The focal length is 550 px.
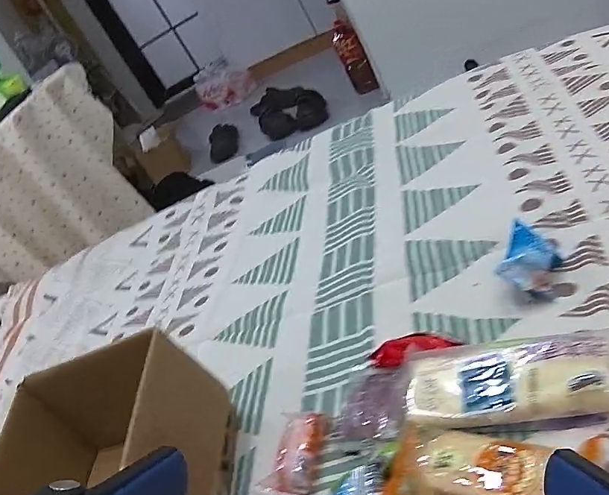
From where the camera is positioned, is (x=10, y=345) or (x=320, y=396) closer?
(x=320, y=396)

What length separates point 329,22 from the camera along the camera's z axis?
104.23 inches

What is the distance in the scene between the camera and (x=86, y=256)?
32.81 inches

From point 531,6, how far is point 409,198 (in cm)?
125.4

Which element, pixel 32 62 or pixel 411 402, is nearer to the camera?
pixel 411 402

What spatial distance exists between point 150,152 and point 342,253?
188.1 cm

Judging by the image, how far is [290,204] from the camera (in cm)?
62.2

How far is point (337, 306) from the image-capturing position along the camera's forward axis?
1.424 feet

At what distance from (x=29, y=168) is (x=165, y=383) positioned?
0.809m

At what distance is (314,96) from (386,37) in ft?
1.695

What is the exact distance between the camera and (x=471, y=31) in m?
1.493

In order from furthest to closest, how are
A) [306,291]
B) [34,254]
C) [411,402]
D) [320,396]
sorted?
1. [34,254]
2. [306,291]
3. [320,396]
4. [411,402]

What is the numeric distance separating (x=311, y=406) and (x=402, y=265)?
0.441ft

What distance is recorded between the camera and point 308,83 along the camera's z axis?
2.404 m

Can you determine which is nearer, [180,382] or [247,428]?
[180,382]

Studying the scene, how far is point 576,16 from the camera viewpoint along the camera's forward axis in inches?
55.28

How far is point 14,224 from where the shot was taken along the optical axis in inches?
38.31

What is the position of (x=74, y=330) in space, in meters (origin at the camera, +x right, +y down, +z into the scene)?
(-0.298, 0.099, 0.670)

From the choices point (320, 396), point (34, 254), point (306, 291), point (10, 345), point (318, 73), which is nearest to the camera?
point (320, 396)

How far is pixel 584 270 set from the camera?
33.3cm

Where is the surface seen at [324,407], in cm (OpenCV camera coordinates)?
(1.3, 10.6, 36.0)

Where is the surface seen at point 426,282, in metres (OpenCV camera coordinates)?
(0.089, 0.025, 0.402)

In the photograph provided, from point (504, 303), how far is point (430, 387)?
94 mm
